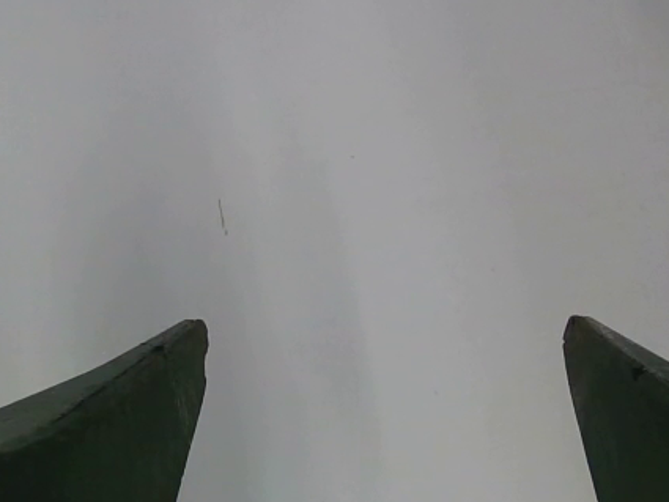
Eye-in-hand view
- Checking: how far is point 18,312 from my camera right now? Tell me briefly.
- The camera is separated from point 18,312 by 37.3 centimetres.
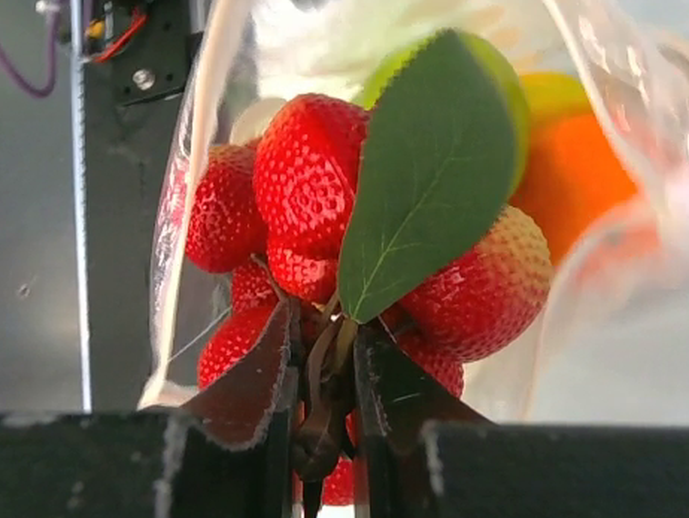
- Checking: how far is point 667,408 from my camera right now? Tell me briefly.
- The camera is separated from point 667,408 by 29.9 centimetres.
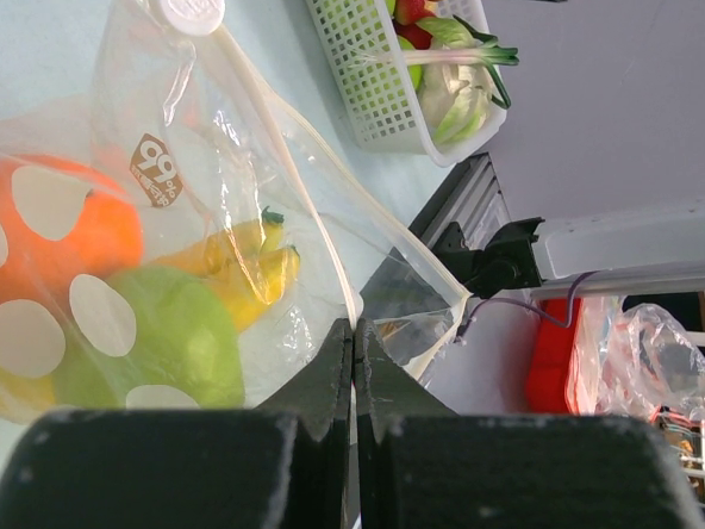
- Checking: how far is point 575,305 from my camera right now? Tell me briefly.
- The camera is separated from point 575,305 by 90.6 centimetres.
